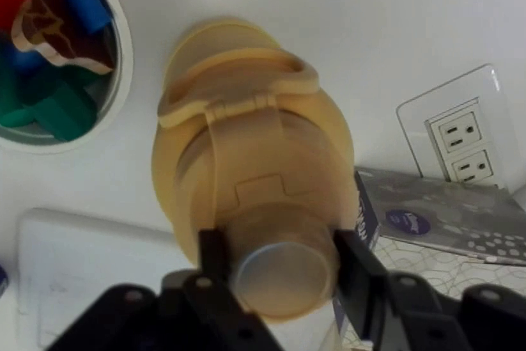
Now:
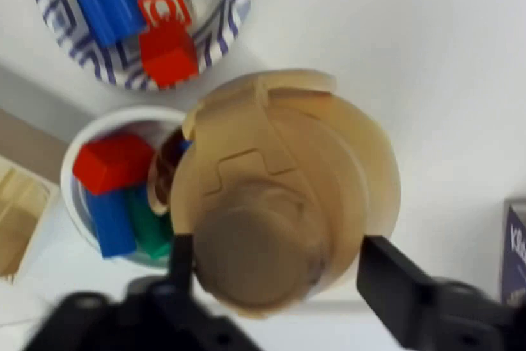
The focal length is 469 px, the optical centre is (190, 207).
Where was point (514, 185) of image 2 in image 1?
[364, 153]
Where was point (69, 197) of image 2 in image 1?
out of view
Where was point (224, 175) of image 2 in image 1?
moved
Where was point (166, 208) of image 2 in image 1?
[29, 44]
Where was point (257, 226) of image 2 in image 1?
moved
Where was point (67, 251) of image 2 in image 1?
out of view
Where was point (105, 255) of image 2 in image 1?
out of view
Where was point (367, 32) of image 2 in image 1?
out of view
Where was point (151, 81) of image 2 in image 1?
out of view
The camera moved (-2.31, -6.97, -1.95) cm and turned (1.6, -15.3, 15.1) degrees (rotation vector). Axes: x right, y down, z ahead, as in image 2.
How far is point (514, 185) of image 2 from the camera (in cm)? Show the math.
Same point in image 1: (364, 153)
Lens distortion: small
Without the rotation = (364, 153) rotated by (-1.6, 15.3, -15.1) degrees = (501, 92)
Parallax in y = 92 - 185 = -93 px
Pixels from centre = 92 - 207 = -115 px
Depth = (focal length · move down - pixels from centre · move ahead) / parallax = (469 · (-6.97) - (-115) · (-1.95)) / (-93) = (-3268.93 - 224.25) / (-93) = -3493.18 / (-93) = 37.6 cm
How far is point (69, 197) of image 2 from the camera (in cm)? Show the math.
Same point in image 1: out of view, so can't triangulate
Depth ≈ 37.4 cm
